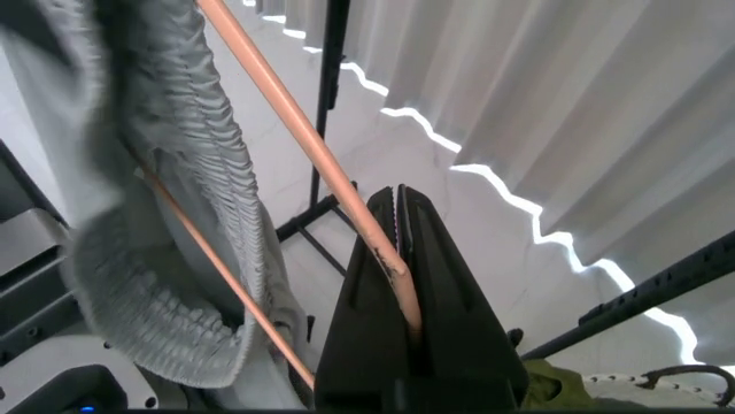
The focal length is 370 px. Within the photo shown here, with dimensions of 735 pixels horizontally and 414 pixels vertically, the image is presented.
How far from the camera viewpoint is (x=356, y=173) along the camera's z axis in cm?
142.5

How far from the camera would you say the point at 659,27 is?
88.8cm

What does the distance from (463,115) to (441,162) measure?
0.665 ft

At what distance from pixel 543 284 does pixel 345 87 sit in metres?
1.150

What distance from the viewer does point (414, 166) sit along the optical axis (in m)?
1.488

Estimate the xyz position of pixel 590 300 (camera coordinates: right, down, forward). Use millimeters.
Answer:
(773, 316, 1254)

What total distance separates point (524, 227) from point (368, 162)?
2.108ft

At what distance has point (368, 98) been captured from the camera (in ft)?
5.504

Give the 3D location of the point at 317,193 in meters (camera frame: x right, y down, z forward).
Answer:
(-0.155, -0.047, 1.231)

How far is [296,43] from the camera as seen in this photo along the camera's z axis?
1.822 meters

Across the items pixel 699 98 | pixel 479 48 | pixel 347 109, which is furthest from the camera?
pixel 347 109

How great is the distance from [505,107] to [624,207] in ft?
1.626

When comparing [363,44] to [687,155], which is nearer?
[687,155]

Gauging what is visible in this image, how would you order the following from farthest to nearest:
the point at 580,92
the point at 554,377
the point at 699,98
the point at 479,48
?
the point at 479,48 → the point at 580,92 → the point at 699,98 → the point at 554,377

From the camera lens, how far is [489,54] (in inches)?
48.70

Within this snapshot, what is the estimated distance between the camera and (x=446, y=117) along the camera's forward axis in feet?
4.935

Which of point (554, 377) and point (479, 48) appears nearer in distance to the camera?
point (554, 377)

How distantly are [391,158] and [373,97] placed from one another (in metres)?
0.359

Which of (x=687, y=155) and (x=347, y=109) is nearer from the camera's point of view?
(x=687, y=155)

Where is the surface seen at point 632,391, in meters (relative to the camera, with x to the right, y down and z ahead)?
(0.479, 0.328, 0.654)

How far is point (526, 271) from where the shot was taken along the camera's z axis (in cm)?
128.6

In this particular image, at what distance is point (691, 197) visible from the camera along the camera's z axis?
100.8cm

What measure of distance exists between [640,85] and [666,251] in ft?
1.736
